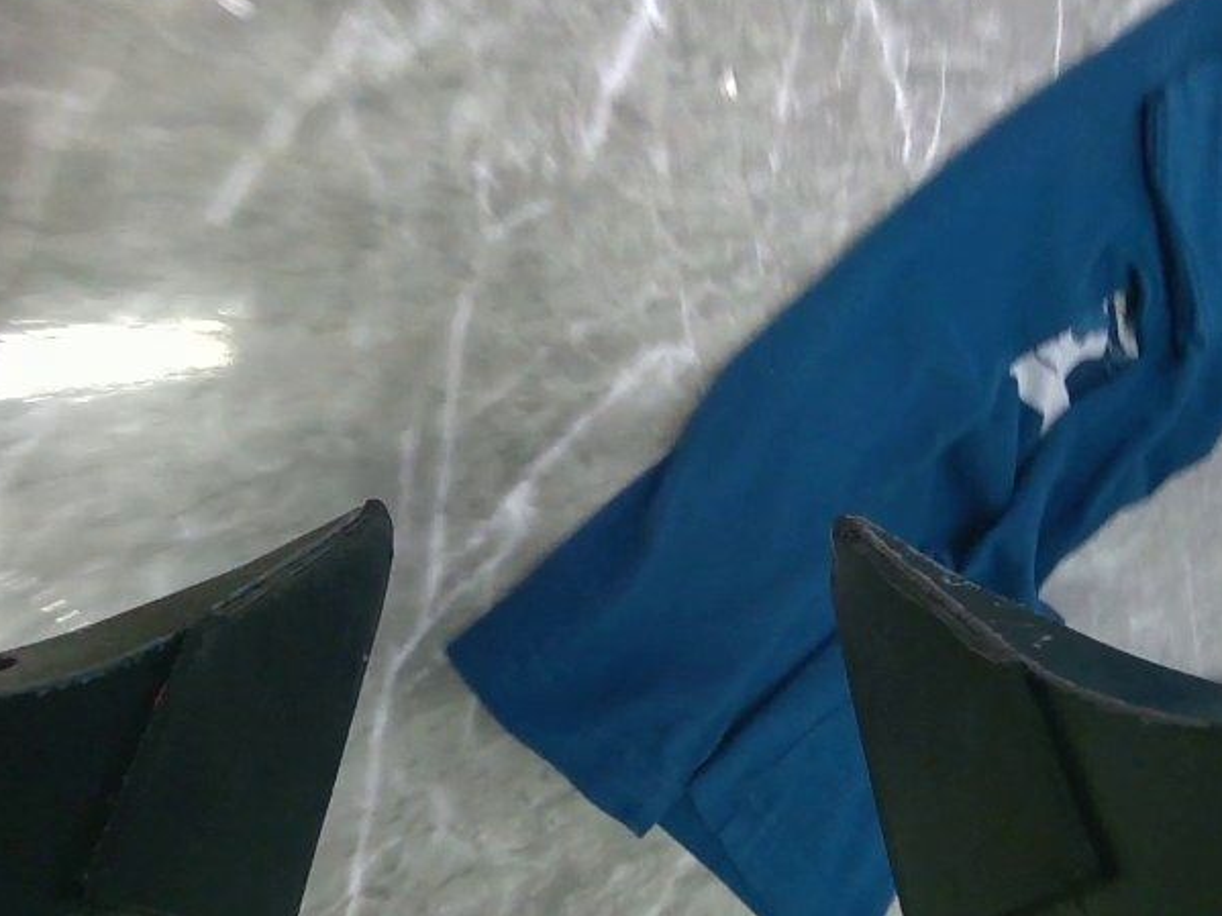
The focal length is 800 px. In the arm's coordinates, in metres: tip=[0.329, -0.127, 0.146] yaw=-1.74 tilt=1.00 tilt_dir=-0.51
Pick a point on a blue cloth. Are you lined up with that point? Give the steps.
Blue cloth: pixel (1112, 227)
Going straight down, the gripper lands at: (439, 499)
Offset right in the picture ~ 0.341 m
Offset up in the picture ~ 0.138 m
Picture right, in the arm's axes = (cos(yaw), sin(yaw)) = (cos(-1.74), sin(-1.74)) = (-0.168, -0.986)
Picture up, in the arm's axes = (-sin(yaw), cos(yaw)) = (0.986, -0.168)
Move = offset right * picture right + offset up * picture up = 0.341 * (-0.168, -0.986) + 0.138 * (0.986, -0.168) = (0.079, -0.359) m
Target = tip + move = (0.329, -0.127) + (0.079, -0.359) = (0.408, -0.486) m
Length of the move = sqrt(0.079**2 + (-0.359)**2) = 0.368 m
Lined up (within 0.02 m)? 0.368 >= 0.02, so no
